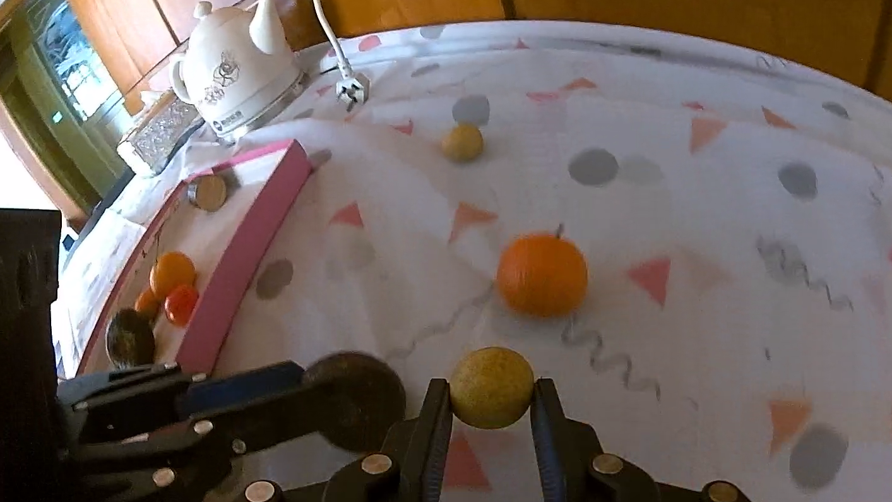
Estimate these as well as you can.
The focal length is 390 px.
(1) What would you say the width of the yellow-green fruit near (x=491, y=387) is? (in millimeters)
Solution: 25 millimeters
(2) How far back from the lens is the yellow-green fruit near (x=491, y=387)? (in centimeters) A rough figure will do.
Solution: 11 centimeters
